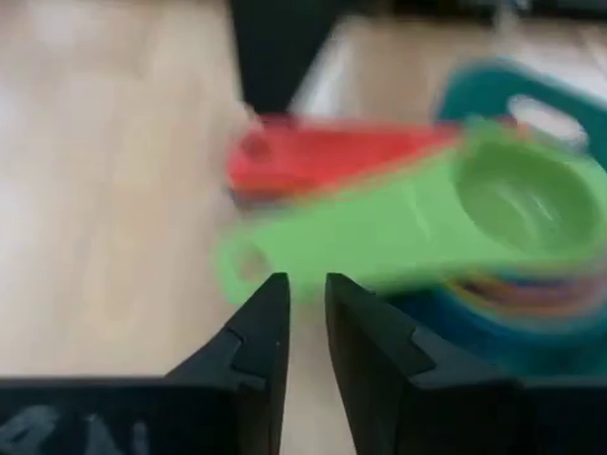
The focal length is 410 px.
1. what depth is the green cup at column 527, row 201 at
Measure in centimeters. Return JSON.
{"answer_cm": 13.6}
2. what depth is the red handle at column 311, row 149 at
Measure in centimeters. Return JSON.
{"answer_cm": 13.7}
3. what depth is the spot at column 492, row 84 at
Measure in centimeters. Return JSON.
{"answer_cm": 20.2}
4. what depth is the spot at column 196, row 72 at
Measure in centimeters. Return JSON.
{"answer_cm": 25.1}
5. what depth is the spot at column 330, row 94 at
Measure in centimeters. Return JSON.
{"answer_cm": 25.9}
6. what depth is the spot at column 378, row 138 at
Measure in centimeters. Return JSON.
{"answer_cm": 13.9}
